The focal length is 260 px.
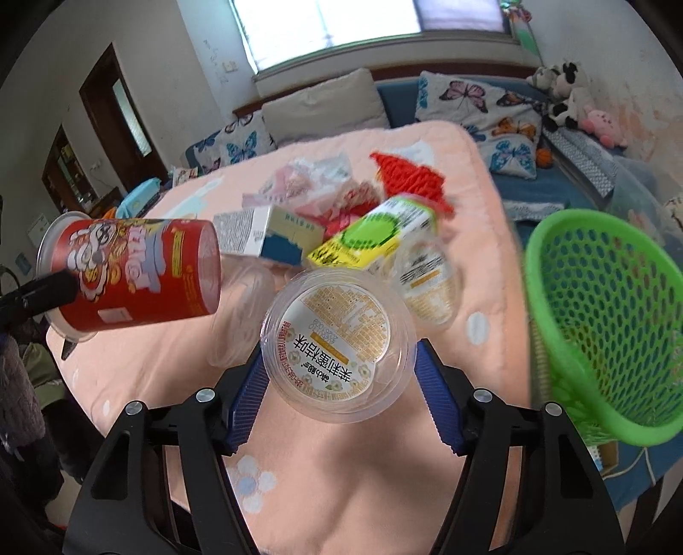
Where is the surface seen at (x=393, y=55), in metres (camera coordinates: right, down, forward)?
(0.347, -1.520, 1.322)

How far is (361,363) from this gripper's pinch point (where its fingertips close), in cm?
1.8

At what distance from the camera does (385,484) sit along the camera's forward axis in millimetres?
113

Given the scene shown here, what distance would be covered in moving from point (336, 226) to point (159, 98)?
2.099 metres

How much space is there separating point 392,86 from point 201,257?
49.52 inches

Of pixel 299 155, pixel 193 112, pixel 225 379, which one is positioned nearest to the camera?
pixel 225 379

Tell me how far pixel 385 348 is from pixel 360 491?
9.1 cm

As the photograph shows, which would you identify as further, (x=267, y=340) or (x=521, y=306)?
(x=521, y=306)

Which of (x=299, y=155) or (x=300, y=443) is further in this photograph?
(x=299, y=155)

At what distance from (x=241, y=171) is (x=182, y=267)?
0.558 meters

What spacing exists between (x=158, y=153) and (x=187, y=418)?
237.9 cm

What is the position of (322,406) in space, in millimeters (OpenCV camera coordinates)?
(-9, 55, 101)

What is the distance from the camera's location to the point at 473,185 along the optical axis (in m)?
0.289

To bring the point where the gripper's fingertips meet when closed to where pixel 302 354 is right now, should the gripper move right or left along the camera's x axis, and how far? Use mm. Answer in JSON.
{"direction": "left", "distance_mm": 18}

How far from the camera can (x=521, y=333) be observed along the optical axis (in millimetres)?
152

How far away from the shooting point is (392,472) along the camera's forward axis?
0.385ft

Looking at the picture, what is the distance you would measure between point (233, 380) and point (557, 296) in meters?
0.365

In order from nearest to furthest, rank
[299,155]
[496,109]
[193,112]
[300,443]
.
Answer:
1. [300,443]
2. [299,155]
3. [496,109]
4. [193,112]

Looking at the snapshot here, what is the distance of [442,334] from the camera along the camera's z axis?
0.542ft

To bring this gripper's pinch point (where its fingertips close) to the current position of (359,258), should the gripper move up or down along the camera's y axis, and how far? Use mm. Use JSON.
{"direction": "up", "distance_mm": 48}

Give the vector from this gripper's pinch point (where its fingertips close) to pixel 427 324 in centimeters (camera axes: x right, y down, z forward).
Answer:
(5.5, -0.4, 3.8)

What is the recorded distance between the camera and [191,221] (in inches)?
4.86

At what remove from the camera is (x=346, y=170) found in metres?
0.247

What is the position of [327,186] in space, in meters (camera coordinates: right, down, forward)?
(-0.015, -0.082, 0.233)

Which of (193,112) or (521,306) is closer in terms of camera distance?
(521,306)

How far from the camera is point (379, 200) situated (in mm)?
272

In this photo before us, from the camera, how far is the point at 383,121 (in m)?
1.046
